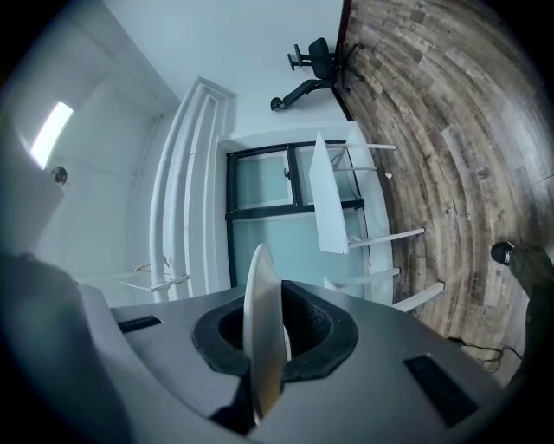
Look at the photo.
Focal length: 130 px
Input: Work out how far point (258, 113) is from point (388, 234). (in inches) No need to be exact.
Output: approx. 81 inches
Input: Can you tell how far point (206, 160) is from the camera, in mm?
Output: approx. 1370 millimeters
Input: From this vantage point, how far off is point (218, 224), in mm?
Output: approx. 1331 millimeters
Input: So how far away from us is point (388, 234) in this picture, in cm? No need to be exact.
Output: approx. 105 centimeters
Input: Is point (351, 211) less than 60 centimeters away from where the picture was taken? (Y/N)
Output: N
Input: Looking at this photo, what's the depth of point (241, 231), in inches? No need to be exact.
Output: approx. 61 inches
